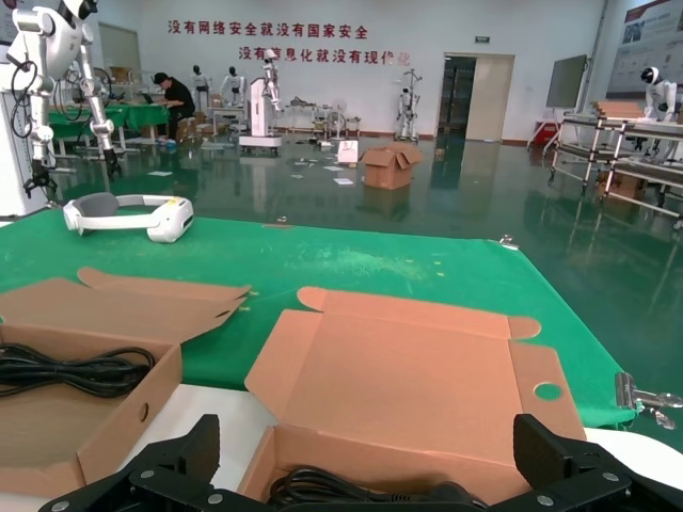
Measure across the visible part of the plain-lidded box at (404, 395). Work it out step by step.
Real size ≈ 30.4 cm
Edges: (254, 393), (571, 398)
Size in the image = sqrt((571 - 254)^2 + (398 - 393)^2) = 317 px
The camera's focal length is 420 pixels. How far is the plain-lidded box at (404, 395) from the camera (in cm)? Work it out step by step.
Depth = focal length * real size / size in the image = 420 * 30.4 / 317 = 40.3 cm
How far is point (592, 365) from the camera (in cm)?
55.3
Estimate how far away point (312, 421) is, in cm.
36.4
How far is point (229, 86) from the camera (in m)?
6.58
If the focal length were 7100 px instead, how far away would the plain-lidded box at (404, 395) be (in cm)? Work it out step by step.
Depth = focal length * real size / size in the image = 7100 * 30.4 / 317 = 680.9 cm
